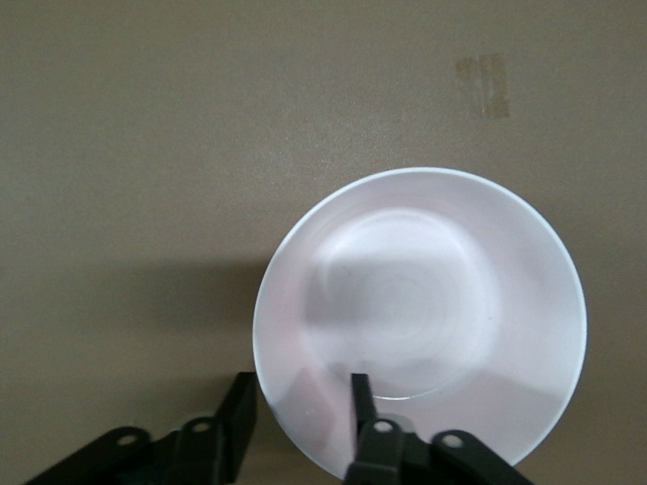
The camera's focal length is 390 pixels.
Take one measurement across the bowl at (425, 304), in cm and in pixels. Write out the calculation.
Real size ≈ 12.0 cm
Opposite edges: (252, 331), (585, 307)
Size in the image = √((585 − 252)² + (331 − 307)²) = 334 px
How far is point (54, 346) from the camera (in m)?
0.179
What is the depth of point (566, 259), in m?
0.141
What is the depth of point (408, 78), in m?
0.176
